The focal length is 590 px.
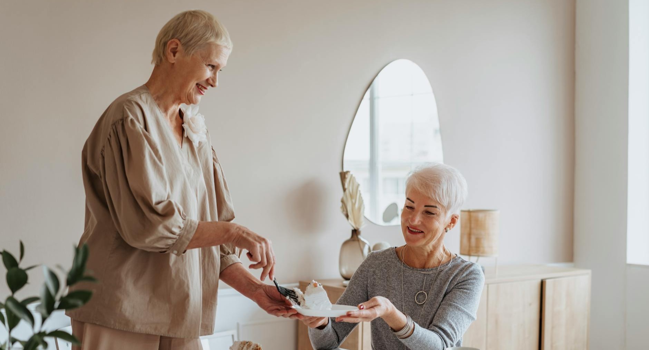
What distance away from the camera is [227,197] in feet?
5.72

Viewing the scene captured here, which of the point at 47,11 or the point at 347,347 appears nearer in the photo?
the point at 47,11

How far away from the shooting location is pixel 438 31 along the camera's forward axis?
360 centimetres

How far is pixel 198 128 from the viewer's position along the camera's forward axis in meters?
1.59

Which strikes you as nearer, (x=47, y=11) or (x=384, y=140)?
(x=47, y=11)

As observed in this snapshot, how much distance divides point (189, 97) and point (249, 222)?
53.0 inches

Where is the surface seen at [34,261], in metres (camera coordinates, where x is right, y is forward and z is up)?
(-1.13, 2.30, -0.34)

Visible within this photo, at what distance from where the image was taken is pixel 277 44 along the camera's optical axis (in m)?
2.95

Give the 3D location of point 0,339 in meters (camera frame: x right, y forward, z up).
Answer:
(-1.18, 2.17, -0.60)

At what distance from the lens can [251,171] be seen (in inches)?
113

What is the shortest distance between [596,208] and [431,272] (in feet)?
8.65

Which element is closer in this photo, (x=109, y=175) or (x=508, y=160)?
(x=109, y=175)

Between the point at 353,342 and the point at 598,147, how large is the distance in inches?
98.5

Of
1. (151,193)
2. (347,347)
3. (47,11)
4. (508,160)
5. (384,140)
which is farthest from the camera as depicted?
(508,160)

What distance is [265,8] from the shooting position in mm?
2904

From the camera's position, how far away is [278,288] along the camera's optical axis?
5.47 ft

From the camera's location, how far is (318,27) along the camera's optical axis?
3088 mm

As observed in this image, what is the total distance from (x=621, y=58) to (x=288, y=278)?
9.15 feet

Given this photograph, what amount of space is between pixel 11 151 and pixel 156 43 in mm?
1034

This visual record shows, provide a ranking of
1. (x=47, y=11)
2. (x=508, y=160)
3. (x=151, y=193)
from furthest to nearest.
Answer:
(x=508, y=160)
(x=47, y=11)
(x=151, y=193)

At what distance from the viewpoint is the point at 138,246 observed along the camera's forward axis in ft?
4.39

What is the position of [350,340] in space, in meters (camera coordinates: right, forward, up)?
(0.12, 2.76, -0.77)

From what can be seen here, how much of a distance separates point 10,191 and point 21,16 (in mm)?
666
